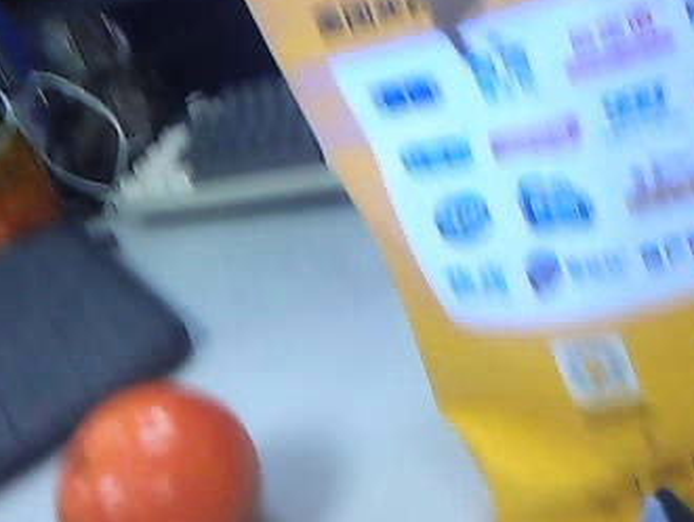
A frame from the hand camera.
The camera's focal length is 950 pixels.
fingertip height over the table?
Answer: 0.200 m
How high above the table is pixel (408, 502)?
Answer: 0.000 m
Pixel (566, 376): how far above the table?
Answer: 0.092 m
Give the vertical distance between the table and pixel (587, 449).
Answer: 0.059 m
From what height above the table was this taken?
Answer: 0.262 m
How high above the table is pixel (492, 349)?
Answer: 0.101 m
